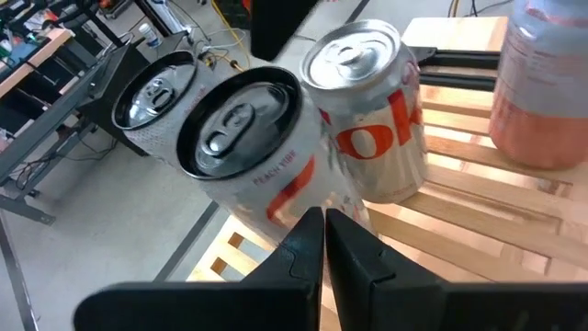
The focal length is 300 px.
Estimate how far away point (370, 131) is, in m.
0.158
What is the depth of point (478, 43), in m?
0.496
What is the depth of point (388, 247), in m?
0.073
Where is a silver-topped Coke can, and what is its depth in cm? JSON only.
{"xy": [367, 110], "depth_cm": 14.8}
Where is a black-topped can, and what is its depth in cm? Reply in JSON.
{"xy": [241, 152], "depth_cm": 10.4}
